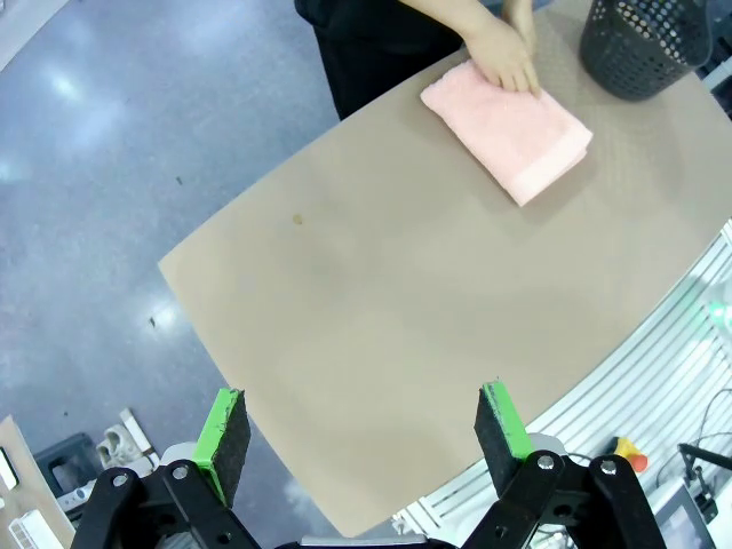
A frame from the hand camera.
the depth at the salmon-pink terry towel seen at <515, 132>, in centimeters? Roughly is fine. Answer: 61 centimeters
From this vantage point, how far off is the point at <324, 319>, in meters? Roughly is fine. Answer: 0.67 meters
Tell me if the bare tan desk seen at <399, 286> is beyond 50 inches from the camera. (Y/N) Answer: N
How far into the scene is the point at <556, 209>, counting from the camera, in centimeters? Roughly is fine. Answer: 65 centimeters
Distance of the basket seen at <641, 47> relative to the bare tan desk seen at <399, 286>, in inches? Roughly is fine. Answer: 23 inches
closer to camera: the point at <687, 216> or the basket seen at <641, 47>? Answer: the basket seen at <641, 47>
